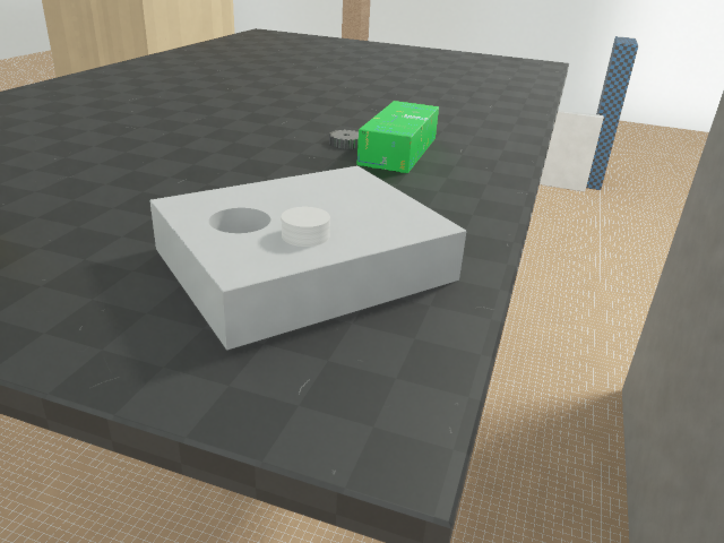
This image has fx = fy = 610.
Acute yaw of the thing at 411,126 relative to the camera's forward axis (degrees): 16°
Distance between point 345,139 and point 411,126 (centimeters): 9.4cm
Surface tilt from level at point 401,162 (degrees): 90°
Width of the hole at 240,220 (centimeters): 4.8cm
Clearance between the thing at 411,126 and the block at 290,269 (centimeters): 12.4cm
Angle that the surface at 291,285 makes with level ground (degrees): 90°
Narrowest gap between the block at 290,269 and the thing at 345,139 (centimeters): 19.0cm
